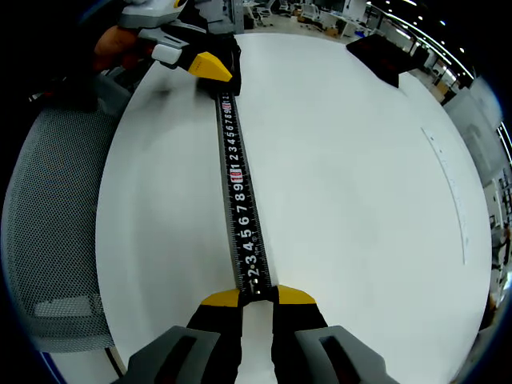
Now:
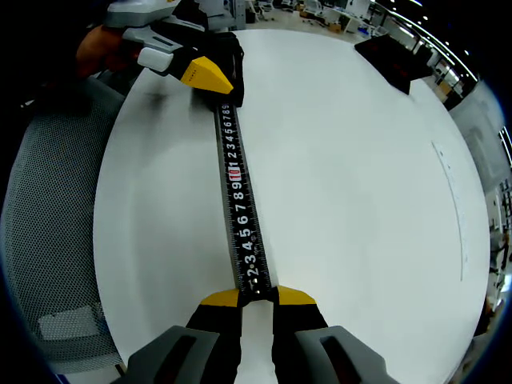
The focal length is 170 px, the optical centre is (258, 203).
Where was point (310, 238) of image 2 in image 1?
[303, 199]
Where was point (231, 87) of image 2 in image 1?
[230, 76]
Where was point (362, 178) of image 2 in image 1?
[351, 151]
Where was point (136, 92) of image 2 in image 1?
[143, 88]
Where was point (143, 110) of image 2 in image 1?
[151, 101]
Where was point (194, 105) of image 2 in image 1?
[198, 95]
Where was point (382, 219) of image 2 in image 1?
[373, 188]
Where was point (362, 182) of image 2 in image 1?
[350, 155]
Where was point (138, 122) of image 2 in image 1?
[146, 111]
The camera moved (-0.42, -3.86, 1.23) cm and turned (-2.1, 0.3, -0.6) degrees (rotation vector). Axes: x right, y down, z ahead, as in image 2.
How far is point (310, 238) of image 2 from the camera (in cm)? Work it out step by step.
Same point in image 1: (303, 199)
Lens distortion: small
With the camera's turn undone = (303, 199) rotated by (2.1, -0.3, 0.6) degrees = (302, 193)
Disparity in y = 193 - 238 = -45 px
Pixels from centre = 193 - 203 = -10 px
Depth = (focal length × move down - pixels from centre × move ahead) / disparity = (170 × (-3.86) - (-10) × 1.23) / (-45) = (-656.2 - (-12.3)) / (-45) = -643.9 / (-45) = 14.3 cm
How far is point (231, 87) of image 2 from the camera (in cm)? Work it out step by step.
Same point in image 1: (230, 76)
Lens distortion: too large to triangulate
Depth ≈ 13.3 cm
